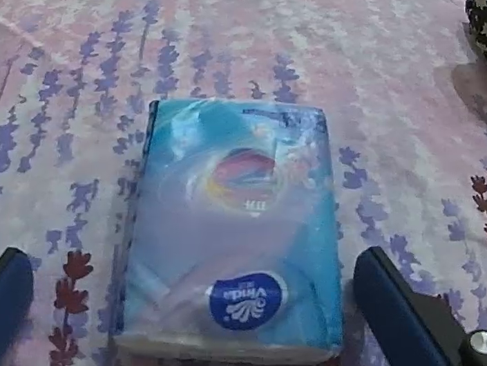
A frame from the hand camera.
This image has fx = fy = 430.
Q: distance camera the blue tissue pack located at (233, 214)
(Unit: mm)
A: 105
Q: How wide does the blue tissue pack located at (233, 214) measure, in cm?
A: 5.4
